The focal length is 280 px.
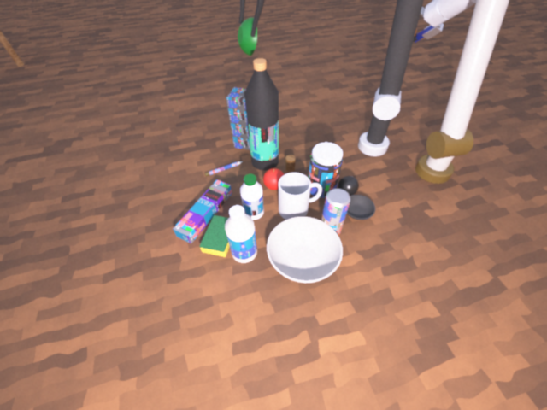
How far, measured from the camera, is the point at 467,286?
0.617 meters

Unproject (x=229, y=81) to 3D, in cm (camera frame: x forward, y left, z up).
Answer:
(122.9, 19.5, 54.8)

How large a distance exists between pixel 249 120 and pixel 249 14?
1438 mm

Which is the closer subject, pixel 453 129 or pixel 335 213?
pixel 335 213

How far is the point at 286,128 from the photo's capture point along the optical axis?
100.1 cm

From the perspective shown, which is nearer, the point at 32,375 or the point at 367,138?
the point at 32,375

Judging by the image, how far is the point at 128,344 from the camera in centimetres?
55.4

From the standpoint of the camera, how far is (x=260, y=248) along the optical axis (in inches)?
27.11

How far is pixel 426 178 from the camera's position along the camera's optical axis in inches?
32.14

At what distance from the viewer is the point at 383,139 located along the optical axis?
0.874 metres

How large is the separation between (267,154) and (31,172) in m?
0.753

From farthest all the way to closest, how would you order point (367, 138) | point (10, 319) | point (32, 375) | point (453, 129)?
1. point (367, 138)
2. point (453, 129)
3. point (10, 319)
4. point (32, 375)

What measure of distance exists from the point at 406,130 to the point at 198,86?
0.863 metres

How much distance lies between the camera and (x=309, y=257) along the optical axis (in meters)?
0.665

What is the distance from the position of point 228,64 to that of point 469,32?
3.335ft

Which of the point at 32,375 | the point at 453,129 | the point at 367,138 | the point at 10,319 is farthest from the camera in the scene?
the point at 367,138

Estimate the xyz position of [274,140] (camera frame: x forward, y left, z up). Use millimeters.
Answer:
(792, -4, 184)

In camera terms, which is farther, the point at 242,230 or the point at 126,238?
the point at 126,238

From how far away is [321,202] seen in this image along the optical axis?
0.778 meters

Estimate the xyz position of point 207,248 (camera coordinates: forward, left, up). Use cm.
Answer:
(66.3, 15.8, -10.5)

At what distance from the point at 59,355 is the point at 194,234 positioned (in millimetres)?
348

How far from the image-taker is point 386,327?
56.5cm

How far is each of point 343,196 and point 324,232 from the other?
4.21 inches
